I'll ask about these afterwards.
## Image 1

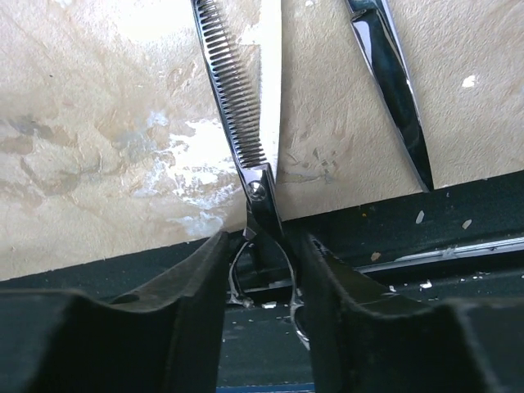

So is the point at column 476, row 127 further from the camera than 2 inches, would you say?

Yes

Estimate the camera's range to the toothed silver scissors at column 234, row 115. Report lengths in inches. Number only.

5

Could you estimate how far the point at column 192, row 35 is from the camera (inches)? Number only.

4

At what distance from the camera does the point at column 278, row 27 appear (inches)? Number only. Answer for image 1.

4

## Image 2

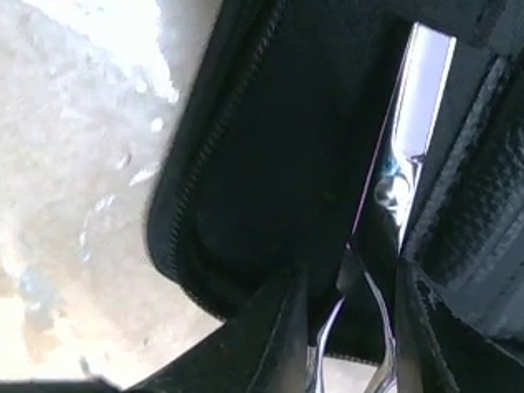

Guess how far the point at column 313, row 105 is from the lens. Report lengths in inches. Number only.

5

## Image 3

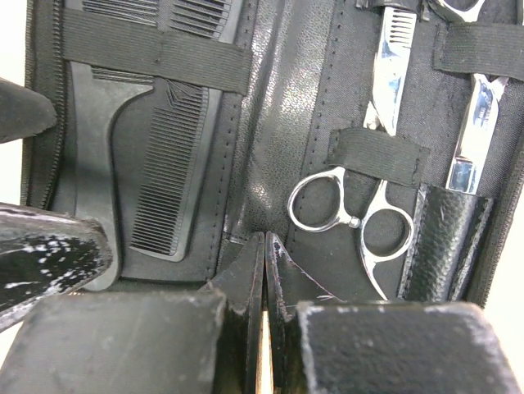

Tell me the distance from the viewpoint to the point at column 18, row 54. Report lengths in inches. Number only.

6

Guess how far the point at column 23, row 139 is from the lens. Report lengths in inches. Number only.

5

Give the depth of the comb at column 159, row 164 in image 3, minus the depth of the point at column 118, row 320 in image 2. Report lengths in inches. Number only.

-1

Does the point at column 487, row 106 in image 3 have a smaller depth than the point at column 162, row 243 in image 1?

Yes

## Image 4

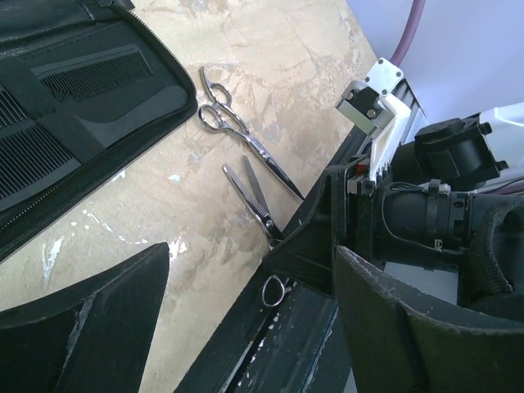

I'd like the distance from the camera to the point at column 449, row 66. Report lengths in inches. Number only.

24

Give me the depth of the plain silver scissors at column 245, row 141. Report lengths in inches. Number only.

12

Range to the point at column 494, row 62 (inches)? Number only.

23

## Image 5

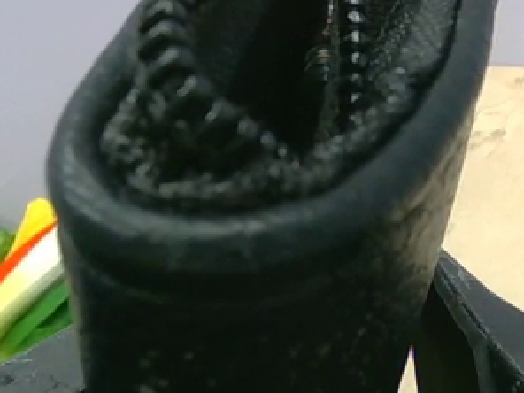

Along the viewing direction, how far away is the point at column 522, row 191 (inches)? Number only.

26

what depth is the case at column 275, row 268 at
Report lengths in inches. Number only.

2

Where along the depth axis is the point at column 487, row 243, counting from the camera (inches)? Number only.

25

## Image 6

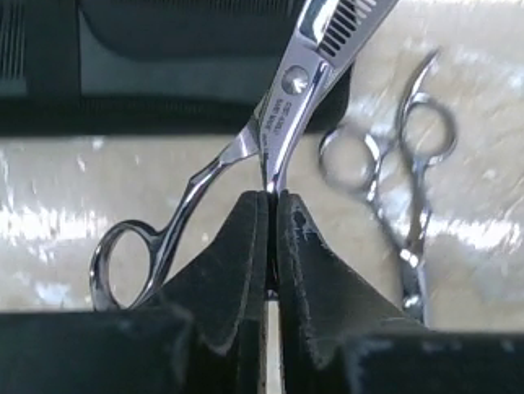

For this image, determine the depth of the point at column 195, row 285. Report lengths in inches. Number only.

4

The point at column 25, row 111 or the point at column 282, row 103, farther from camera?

point at column 25, row 111

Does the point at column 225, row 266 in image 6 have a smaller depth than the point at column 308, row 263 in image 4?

Yes

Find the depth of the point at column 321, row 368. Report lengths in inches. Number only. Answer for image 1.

4

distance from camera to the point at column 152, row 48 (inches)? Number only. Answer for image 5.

2

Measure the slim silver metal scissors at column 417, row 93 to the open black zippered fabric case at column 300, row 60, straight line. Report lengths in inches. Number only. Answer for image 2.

1

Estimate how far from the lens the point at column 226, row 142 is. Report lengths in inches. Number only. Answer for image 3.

6

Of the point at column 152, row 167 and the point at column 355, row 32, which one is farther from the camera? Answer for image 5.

point at column 355, row 32

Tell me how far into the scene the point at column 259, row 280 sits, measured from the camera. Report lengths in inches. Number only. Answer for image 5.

2

